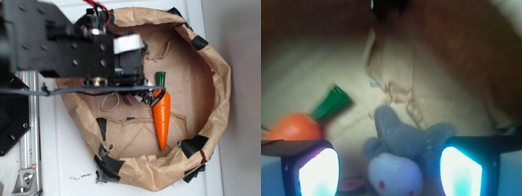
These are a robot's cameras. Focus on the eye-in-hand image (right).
Find the distance between point column 270, row 115 and the camera. (Unit: mm)
111
Is point column 403, row 105 less than 50 millimetres away from where the picture was taken? (yes/no)
no
Could you figure out which of point column 335, row 81 and point column 363, row 176 is farther away?
point column 335, row 81
What is the distance between point column 270, row 115 and point column 335, row 81, measured point to point? (Unit: mm)
65
Camera distance of point column 365, row 104? (Unit: mm)
119
